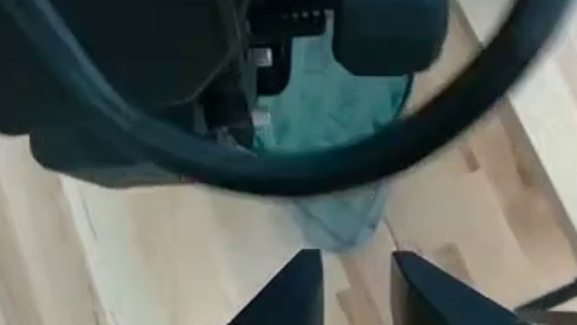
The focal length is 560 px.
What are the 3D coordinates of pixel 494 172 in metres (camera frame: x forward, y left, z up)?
(0.437, -0.163, -0.007)

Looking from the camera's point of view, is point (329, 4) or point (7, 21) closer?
point (7, 21)

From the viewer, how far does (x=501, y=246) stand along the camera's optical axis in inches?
16.68

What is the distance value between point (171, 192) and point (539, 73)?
278mm

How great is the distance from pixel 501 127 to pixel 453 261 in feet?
0.380

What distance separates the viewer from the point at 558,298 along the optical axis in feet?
1.354

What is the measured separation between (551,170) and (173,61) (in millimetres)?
246

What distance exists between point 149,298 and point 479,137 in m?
0.285

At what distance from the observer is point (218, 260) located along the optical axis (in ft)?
1.411

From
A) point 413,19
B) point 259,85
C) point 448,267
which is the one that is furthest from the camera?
point 448,267

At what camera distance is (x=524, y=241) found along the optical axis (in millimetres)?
424

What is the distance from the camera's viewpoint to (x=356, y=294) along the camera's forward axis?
1.378 feet

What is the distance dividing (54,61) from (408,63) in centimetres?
12.5

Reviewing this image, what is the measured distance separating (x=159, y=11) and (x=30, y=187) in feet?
1.317

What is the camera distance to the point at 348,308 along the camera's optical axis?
41.8cm

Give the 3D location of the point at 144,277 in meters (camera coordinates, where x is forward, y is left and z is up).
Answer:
(0.429, 0.108, -0.087)

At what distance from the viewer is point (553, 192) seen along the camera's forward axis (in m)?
0.287

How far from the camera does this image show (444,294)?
0.085 metres

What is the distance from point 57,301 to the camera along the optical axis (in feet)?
1.404

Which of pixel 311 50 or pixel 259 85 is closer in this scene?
pixel 259 85

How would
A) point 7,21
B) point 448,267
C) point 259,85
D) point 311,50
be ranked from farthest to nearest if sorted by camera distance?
1. point 448,267
2. point 311,50
3. point 259,85
4. point 7,21

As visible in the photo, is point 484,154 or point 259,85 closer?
point 259,85

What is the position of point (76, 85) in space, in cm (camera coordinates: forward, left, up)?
(9.5, 3.5, 1.3)
